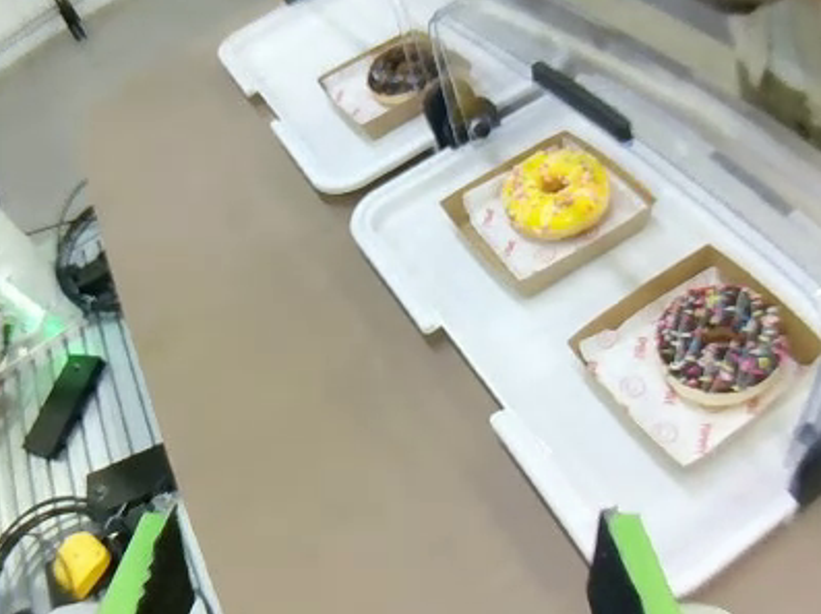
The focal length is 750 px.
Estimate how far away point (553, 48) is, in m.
0.479
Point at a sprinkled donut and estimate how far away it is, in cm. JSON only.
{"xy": [718, 333], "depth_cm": 47.4}
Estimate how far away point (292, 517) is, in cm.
55.5
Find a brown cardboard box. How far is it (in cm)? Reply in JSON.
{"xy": [451, 205], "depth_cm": 65.7}
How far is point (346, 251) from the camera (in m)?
0.711
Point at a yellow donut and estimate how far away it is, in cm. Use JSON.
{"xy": [557, 191], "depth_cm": 62.5}
